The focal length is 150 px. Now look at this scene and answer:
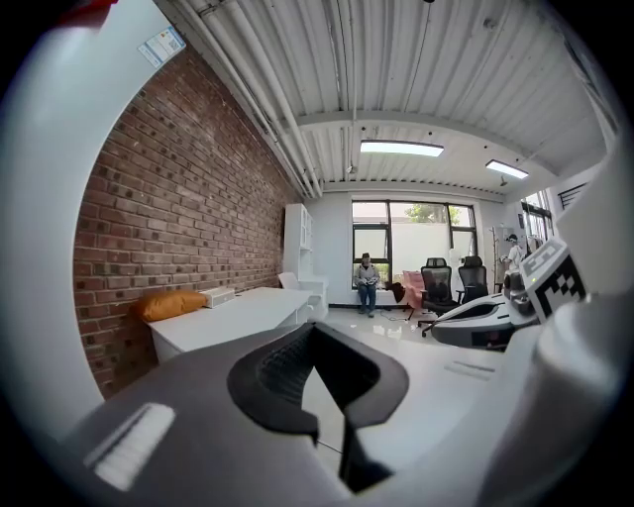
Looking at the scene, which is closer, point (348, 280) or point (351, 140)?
point (351, 140)

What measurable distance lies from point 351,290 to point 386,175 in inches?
108.18

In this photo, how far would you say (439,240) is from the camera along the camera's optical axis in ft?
10.760

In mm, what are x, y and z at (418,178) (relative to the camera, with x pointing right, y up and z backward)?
(2485, 1741, -2936)

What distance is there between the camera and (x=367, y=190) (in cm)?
337.2

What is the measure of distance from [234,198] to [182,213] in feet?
1.746

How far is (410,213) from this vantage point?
11.352 ft

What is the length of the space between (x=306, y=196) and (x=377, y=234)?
1.969 metres

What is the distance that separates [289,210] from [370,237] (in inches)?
88.56

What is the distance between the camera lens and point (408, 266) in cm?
333.2

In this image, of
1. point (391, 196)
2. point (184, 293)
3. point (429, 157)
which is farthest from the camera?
point (391, 196)

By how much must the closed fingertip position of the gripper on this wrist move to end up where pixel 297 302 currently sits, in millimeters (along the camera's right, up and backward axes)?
(-127, -321, -960)

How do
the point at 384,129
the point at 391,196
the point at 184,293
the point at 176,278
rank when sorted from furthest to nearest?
1. the point at 391,196
2. the point at 384,129
3. the point at 176,278
4. the point at 184,293

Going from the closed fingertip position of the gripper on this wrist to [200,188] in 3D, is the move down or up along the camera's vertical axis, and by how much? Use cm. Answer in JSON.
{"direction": "up", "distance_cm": 48.1}

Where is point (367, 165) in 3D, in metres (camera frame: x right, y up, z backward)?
(1.080, 1.753, -2.715)

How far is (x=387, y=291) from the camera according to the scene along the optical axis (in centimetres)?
310.9

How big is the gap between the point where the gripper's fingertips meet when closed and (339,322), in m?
2.681

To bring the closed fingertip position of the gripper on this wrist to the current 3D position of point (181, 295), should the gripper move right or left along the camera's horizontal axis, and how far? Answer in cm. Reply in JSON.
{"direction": "left", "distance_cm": 66.7}

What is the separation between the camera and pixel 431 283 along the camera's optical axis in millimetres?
2078

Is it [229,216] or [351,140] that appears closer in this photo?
[229,216]

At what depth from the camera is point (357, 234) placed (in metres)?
3.614

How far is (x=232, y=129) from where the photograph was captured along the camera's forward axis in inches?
39.98

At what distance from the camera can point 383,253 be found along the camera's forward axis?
349.1 centimetres

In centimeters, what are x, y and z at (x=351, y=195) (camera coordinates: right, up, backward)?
(89.7, 135.8, -342.8)

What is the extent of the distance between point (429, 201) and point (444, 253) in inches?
56.51

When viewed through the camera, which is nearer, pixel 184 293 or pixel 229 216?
pixel 184 293

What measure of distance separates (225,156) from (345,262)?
2901 millimetres
